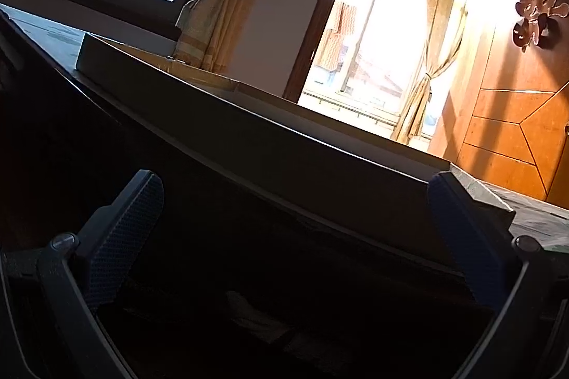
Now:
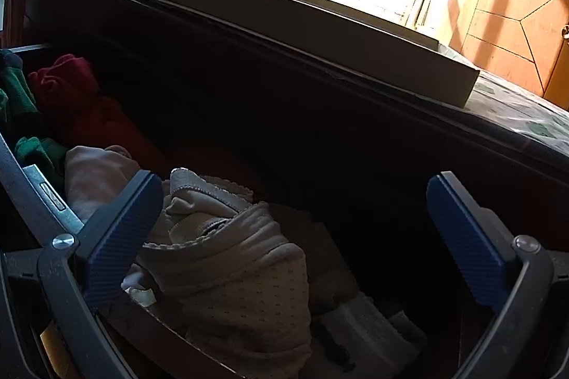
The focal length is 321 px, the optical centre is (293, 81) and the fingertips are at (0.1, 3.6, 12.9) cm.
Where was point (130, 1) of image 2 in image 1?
[72, 86]
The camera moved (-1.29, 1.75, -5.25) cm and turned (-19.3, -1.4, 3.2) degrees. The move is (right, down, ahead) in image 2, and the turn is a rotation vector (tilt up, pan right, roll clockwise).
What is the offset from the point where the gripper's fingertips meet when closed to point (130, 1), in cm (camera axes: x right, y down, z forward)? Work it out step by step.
In image 1: (72, 86)
Lens distortion: too large to triangulate
Depth ≈ 23.6 cm
Right of the camera ≈ -13.5 cm
Down from the camera ≈ -6.6 cm
From the fingertips = (right, down, depth) - fingertips = (-13.5, -6.6, 23.6) - (0.1, 3.6, 12.9) = (-13.6, -10.2, 10.7) cm
Between the fingers? no
